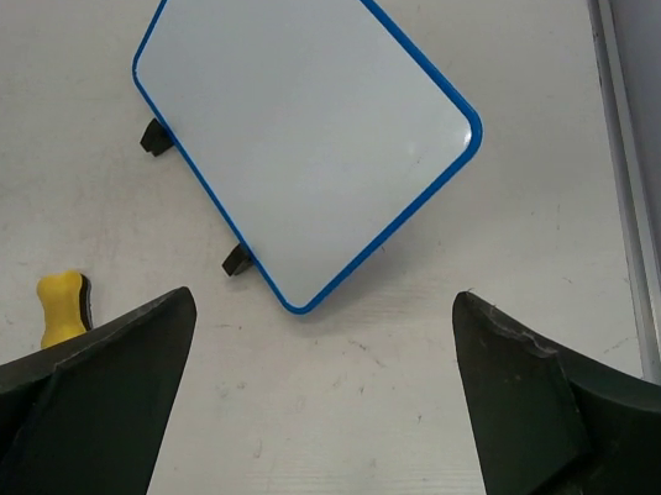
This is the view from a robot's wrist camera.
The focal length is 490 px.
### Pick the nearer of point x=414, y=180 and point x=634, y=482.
point x=634, y=482

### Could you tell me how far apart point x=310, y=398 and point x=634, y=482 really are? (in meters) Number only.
0.35

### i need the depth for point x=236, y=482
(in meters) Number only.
0.38

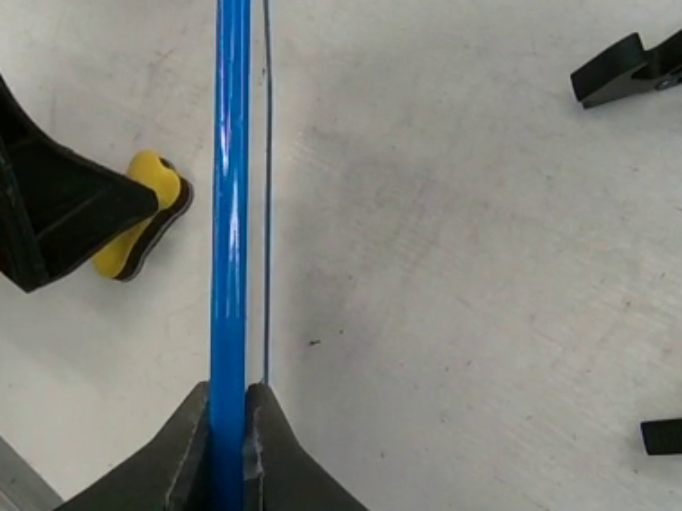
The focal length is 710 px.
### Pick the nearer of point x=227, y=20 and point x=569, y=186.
point x=227, y=20

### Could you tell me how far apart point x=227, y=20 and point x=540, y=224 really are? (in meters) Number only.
0.23

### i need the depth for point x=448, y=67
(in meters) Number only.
0.36

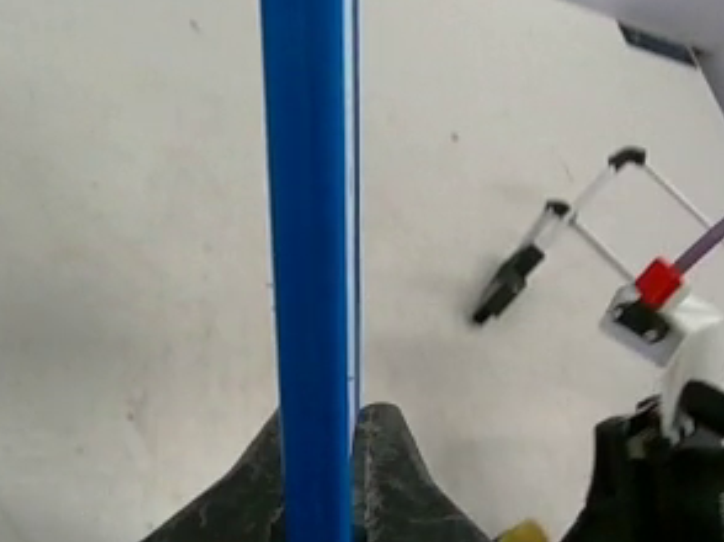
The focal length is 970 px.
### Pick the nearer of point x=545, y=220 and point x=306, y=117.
point x=306, y=117

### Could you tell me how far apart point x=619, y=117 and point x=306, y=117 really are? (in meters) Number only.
0.85

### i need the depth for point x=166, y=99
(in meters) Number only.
0.60

